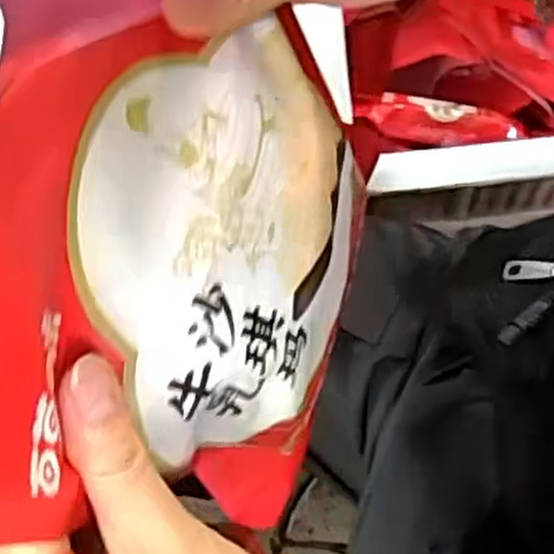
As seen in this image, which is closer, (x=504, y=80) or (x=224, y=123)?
(x=224, y=123)

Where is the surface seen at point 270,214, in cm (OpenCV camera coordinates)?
(-0.3, -2.1, 26.5)

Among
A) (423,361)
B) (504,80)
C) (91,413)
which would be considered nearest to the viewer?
(91,413)

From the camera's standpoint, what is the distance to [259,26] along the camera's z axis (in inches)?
10.42

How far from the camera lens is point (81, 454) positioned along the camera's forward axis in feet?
0.69

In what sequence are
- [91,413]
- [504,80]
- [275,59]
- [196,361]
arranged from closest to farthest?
[91,413], [196,361], [275,59], [504,80]

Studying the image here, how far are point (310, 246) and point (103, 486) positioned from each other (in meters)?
0.11

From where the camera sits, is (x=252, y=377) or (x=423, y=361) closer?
(x=252, y=377)

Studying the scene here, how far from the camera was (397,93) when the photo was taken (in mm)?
624

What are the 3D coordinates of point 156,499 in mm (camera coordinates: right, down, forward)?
(-33, 60, 217)

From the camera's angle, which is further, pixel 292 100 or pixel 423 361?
pixel 423 361

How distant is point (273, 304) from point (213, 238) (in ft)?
0.12

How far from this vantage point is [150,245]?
0.23 meters

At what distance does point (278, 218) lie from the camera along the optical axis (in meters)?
0.27

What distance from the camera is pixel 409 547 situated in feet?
1.54

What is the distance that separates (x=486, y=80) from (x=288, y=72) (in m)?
0.39

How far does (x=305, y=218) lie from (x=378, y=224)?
279 mm

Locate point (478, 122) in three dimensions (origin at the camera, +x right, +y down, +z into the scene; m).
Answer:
(0.145, -0.113, 0.603)

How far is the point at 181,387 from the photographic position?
0.24m

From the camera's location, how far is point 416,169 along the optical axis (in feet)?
1.44

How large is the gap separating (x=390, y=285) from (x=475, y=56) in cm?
20.2

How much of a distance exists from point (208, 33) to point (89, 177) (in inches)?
2.47

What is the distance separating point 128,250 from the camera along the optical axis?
0.742ft
